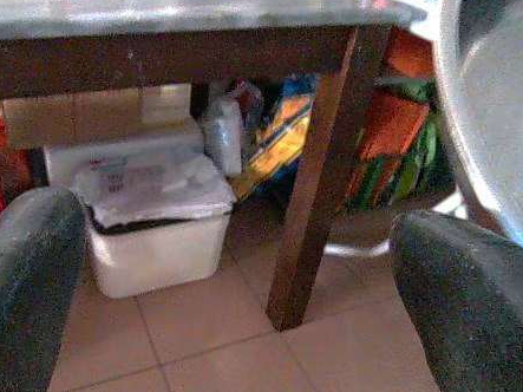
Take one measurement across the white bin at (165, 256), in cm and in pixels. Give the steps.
True span ≈ 28.7 cm
Opposite edges: (91, 258), (219, 255)
Span in the image = √((219 − 91)² + (258 − 255)²) = 128 px
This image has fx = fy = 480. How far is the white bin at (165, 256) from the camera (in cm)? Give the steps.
Distance = focal length × true span ÷ span in the image = 480 × 28.7 ÷ 128 = 107.6 cm
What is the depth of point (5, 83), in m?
0.507
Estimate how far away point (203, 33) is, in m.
0.548
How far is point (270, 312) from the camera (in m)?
1.050
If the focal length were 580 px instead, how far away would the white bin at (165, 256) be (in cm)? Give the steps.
Distance = focal length × true span ÷ span in the image = 580 × 28.7 ÷ 128 = 130.0 cm
